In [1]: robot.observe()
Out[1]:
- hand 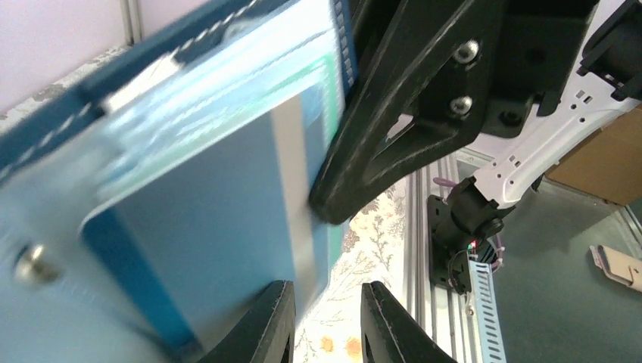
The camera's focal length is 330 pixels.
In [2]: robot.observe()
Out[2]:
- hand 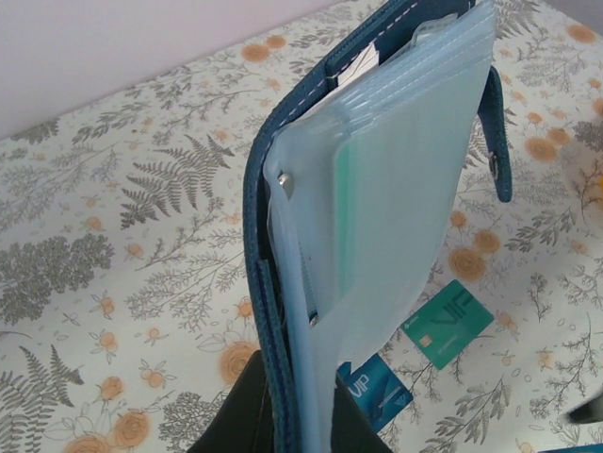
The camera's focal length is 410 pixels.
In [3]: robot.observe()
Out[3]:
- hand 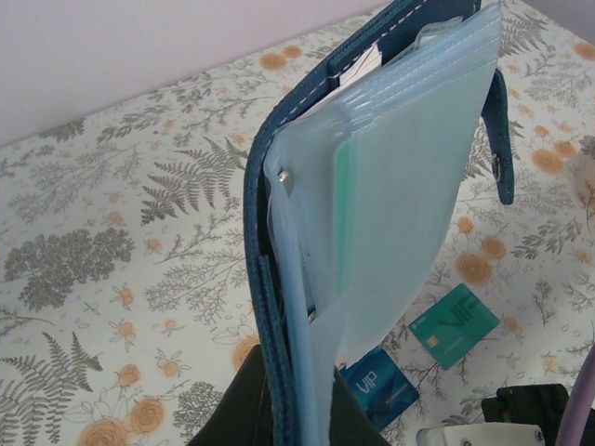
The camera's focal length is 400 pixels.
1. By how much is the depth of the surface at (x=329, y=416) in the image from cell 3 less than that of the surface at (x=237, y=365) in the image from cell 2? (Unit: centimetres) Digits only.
31.0
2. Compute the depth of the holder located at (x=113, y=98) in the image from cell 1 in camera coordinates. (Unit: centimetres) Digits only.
4.8
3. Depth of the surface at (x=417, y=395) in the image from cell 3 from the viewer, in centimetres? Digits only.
37.6
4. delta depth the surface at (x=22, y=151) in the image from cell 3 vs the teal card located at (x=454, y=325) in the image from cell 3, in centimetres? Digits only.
6.4
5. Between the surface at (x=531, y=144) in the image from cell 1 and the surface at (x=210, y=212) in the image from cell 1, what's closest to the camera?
surface at (x=210, y=212) in the image from cell 1
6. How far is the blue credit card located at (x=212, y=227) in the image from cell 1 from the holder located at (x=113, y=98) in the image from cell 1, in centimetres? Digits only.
3.1
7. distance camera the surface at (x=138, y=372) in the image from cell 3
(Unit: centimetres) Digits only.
36.4
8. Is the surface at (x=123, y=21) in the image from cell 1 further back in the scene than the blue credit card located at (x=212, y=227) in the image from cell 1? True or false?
true
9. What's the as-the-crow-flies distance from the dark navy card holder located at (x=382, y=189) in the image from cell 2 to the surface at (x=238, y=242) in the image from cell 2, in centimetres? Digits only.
35.5
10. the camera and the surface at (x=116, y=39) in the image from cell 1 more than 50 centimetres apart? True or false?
true
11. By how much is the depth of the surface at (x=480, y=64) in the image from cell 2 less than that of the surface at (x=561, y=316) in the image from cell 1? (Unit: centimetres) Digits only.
46.5
